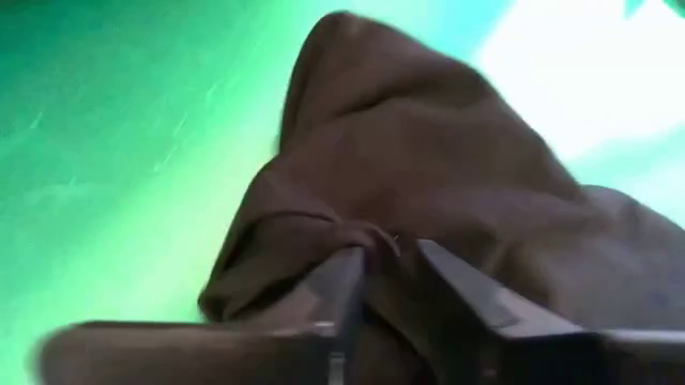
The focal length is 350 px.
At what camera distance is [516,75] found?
0.875 feet

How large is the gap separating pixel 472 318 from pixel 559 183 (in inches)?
4.12

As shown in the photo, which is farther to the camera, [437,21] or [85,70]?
[437,21]

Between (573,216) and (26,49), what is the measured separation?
0.259 m

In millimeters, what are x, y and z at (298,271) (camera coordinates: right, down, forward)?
(-15, 24, 110)

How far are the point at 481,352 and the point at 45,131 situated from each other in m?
0.198

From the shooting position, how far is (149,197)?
0.163 meters

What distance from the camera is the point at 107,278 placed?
14.7 centimetres

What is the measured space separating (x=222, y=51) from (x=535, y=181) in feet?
0.582

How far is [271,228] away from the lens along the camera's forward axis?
121 mm

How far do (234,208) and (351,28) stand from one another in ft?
0.335

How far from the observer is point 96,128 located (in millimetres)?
165

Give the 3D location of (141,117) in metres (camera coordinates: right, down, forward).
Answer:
(-0.103, -0.040, 0.174)

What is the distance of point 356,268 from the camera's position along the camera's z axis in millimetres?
85

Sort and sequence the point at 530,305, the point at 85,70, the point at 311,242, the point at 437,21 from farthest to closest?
1. the point at 437,21
2. the point at 85,70
3. the point at 311,242
4. the point at 530,305

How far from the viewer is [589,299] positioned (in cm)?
12.5

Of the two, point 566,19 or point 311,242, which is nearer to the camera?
point 311,242

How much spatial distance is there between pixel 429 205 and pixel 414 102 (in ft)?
0.150

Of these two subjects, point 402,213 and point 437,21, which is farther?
point 437,21

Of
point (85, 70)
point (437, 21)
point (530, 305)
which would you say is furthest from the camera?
point (437, 21)

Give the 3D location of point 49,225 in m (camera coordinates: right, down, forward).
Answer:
(-0.127, 0.012, 0.147)

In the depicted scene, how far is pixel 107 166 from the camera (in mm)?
161

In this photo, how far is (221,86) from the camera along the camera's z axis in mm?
192
